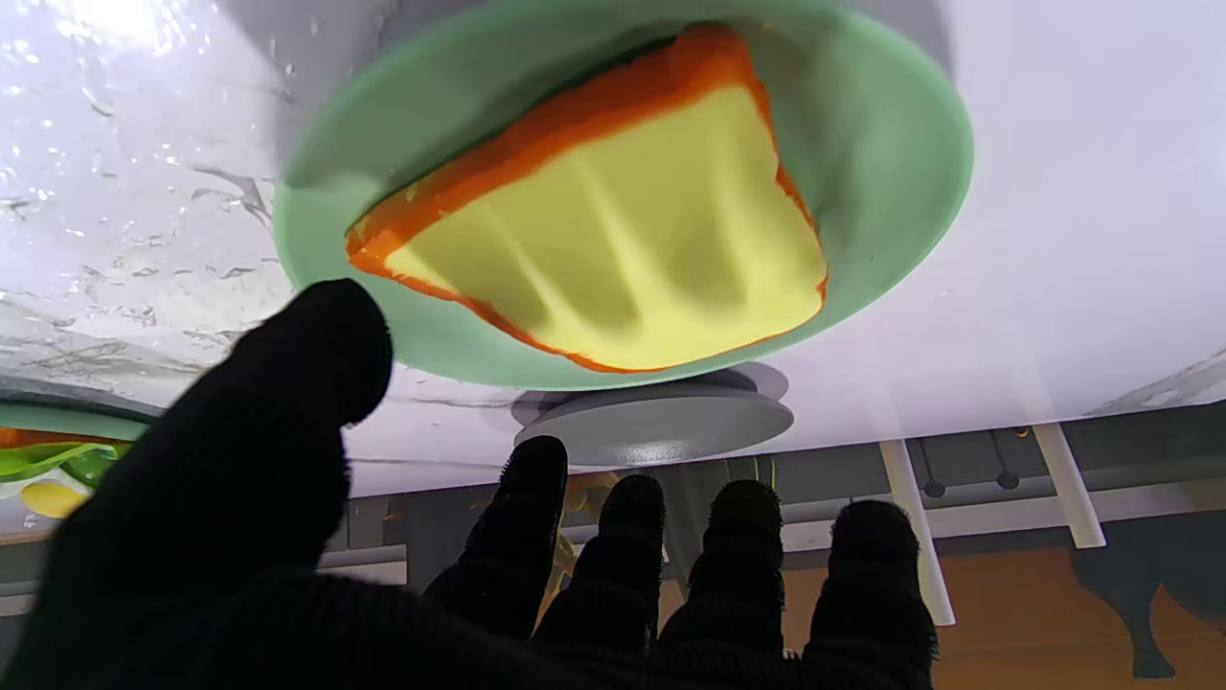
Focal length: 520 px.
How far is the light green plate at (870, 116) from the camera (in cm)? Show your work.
Actual size ≈ 15.7 cm
Edge pixels: (277, 195), (964, 195)
Size in the image = 964 − 277 = 687 px
Distance = focal length × actual size ÷ size in the image = 520 × 15.7 ÷ 687 = 11.9 cm
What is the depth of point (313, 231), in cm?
12.8
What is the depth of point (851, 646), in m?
0.09
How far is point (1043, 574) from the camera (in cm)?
47.1
